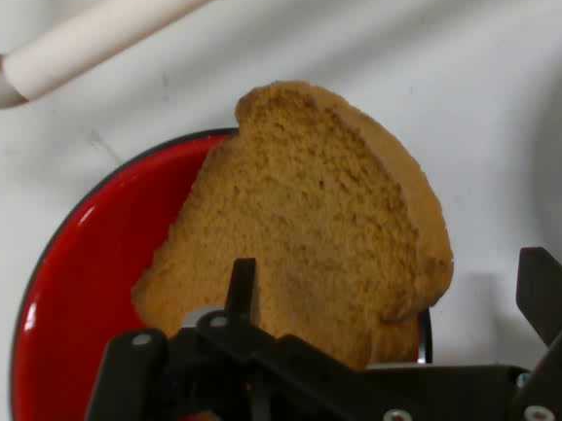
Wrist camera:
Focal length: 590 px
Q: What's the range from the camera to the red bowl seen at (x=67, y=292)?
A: 23.7 centimeters.
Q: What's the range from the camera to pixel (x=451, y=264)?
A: 16.0 centimeters.
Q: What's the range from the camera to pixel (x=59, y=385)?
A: 23.0 centimeters.
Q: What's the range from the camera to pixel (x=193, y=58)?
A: 32.8 centimeters.
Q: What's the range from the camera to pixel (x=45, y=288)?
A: 23.1 centimeters.
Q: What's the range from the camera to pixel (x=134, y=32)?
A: 18.0 centimeters.
